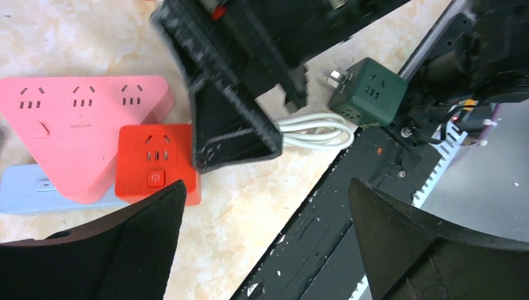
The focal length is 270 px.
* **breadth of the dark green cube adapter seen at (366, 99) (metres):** 0.082
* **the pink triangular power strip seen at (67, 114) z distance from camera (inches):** 9.5
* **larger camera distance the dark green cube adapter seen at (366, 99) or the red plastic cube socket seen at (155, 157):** dark green cube adapter
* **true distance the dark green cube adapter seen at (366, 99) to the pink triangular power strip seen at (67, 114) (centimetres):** 28.8
